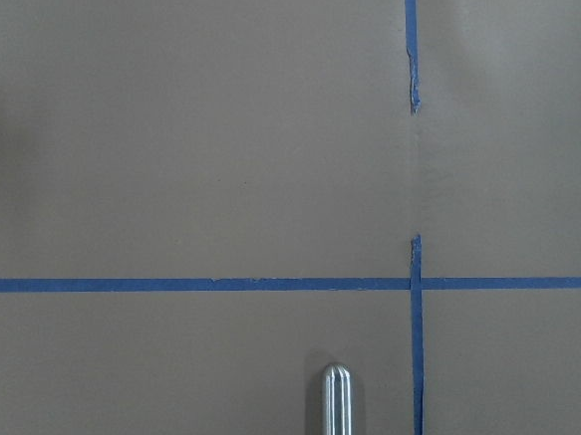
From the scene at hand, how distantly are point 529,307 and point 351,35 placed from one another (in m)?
0.281

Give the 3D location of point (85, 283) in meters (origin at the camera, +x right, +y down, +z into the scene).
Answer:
(-0.154, 0.049, 0.348)

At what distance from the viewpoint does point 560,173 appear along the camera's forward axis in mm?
416

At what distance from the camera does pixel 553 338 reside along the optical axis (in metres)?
0.397

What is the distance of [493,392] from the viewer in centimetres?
38.4

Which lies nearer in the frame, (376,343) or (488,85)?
(376,343)

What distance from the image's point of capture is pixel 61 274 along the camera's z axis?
1.137 feet

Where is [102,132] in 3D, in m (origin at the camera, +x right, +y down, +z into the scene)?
(-0.146, -0.066, 0.362)

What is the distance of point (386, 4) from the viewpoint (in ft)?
1.341

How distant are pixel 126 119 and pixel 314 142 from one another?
15.1 centimetres

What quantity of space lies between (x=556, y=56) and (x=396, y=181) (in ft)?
0.658

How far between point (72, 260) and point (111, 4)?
0.674 feet

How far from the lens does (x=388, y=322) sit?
37.8cm

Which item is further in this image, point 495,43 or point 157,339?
point 495,43

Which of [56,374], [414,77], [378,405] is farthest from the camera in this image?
[414,77]

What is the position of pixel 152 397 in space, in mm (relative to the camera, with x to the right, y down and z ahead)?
(-103, 135, 346)

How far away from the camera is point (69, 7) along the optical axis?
36.9 cm

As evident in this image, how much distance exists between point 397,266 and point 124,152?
0.237m

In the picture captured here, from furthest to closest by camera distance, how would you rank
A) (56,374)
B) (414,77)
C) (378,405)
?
(414,77)
(378,405)
(56,374)

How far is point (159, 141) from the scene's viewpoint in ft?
1.206

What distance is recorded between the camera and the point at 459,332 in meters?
0.386

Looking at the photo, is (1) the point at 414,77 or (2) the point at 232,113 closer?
(2) the point at 232,113

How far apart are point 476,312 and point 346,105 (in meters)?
0.207
